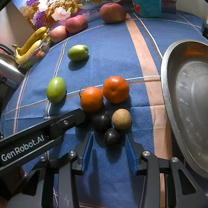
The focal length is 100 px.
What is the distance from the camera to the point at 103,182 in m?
0.108

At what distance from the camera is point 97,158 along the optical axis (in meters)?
0.124

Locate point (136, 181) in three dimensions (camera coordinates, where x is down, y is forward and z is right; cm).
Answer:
(10.2, 9.6, 4.3)

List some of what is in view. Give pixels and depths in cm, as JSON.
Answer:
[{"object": "oranges", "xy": [115, 89], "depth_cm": 11.8}, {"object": "metal tray", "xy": [169, 99], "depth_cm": 8.8}]

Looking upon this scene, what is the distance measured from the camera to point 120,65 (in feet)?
0.512

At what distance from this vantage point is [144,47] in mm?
153

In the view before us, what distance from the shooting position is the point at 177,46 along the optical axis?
10.3 centimetres

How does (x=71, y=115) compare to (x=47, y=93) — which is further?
(x=47, y=93)

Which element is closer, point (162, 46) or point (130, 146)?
point (130, 146)

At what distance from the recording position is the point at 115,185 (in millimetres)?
102

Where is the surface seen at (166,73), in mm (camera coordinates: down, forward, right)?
(-39, 97, 75)

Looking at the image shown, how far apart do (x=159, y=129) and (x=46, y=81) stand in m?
0.272

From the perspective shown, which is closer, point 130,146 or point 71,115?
point 130,146

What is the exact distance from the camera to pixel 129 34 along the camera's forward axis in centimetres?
17.7

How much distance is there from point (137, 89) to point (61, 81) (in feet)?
0.433

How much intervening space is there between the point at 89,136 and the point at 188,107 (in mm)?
141

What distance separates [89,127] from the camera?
0.143m

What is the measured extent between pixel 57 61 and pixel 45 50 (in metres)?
0.131
